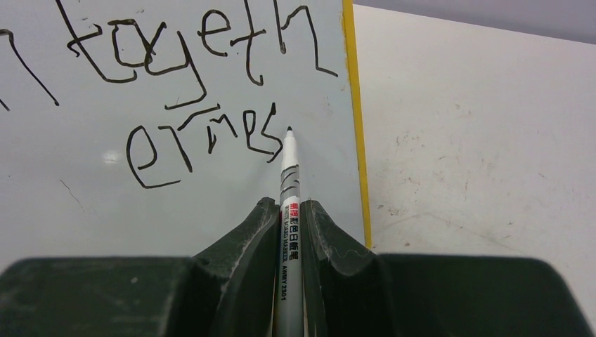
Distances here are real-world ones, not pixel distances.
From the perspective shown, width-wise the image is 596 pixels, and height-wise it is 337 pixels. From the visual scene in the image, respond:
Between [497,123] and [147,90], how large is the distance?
0.38 m

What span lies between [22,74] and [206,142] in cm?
9.8

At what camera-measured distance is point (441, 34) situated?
17.67 inches

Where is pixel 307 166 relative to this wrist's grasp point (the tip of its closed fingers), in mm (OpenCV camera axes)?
(11, -19, 68)

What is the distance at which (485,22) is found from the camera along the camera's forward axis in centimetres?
45.9

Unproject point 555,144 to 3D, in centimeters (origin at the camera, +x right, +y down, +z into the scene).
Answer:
(30.3, -2.7, 35.1)

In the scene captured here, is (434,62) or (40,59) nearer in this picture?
(40,59)

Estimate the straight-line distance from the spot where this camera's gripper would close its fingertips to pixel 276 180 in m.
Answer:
0.07

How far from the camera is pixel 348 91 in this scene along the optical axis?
199 millimetres

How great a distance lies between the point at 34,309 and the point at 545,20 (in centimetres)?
59.8

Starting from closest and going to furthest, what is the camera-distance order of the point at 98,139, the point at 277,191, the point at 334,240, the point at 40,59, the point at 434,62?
the point at 334,240 → the point at 40,59 → the point at 98,139 → the point at 277,191 → the point at 434,62

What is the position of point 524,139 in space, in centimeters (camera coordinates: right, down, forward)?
(27.0, -3.4, 35.6)

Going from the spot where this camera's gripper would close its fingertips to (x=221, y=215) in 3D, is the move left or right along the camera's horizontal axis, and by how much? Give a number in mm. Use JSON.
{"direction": "left", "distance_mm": 50}

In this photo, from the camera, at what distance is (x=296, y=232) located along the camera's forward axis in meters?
0.12

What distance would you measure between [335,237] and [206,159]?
130 mm

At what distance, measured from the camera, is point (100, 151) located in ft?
0.59

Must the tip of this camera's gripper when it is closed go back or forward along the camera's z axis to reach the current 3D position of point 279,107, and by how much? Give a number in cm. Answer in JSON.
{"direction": "forward", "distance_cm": 4.5}

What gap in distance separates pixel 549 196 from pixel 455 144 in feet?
0.35

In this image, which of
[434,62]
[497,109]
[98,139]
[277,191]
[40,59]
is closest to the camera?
[40,59]

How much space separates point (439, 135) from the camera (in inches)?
14.27

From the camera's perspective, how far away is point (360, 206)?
0.24 metres

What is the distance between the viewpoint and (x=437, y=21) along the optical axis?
463mm

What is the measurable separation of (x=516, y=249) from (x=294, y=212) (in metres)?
0.28

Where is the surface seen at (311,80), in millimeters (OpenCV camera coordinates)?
(10, -55, 191)

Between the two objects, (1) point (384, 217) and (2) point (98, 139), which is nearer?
(2) point (98, 139)

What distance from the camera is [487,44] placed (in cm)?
43.6

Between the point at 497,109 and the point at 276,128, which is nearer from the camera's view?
the point at 276,128
